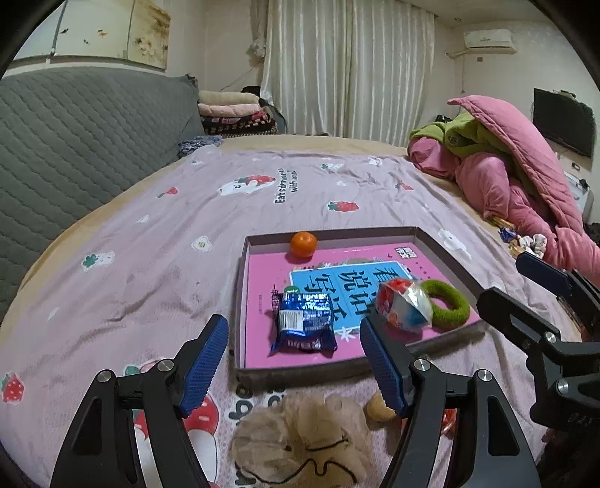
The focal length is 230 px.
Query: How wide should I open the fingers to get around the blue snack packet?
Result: 54 mm.
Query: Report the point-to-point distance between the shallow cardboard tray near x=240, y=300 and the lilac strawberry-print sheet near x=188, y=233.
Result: 212 mm.
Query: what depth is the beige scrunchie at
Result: 117 mm.
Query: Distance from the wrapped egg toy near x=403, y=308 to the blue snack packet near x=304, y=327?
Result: 98 mm.
